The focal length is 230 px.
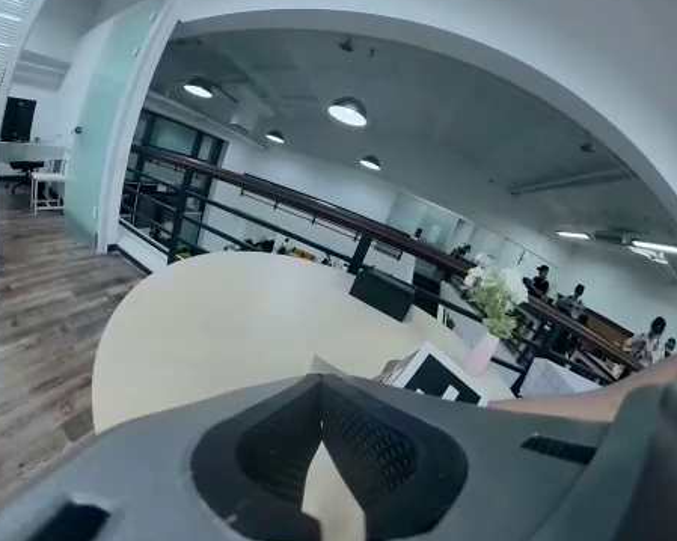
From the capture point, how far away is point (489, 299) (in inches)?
21.01

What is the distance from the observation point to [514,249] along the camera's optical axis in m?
5.30

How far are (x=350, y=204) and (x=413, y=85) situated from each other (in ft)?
10.69

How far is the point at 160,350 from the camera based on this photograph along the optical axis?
26.0 cm

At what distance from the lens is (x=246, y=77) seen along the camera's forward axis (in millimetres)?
3500

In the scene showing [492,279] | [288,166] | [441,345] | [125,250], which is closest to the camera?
[492,279]

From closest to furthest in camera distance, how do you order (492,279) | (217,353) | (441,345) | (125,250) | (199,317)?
(217,353)
(199,317)
(492,279)
(441,345)
(125,250)

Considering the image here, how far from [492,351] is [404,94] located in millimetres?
4098

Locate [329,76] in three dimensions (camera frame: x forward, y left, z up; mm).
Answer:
(3139, 89, 3306)

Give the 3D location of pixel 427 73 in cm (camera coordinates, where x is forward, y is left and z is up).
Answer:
(246.0, -129.4, 271.3)

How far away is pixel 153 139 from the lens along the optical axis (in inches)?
132.63

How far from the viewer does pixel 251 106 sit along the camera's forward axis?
134.66 inches

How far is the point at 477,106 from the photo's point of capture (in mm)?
2739

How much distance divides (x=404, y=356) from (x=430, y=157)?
5.57 meters

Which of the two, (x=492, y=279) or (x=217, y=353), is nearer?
(x=217, y=353)

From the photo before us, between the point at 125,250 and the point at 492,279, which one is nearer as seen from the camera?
the point at 492,279

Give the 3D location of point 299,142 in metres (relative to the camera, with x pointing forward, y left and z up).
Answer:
(5.317, 0.969, 3.318)

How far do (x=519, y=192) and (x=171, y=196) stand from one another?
783.3 cm

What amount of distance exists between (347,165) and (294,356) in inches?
223.70

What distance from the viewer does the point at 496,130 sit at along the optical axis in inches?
121.14

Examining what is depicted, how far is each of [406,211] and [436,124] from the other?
251.3 cm

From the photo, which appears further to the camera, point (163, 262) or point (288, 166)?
point (288, 166)

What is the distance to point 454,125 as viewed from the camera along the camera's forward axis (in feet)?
11.47
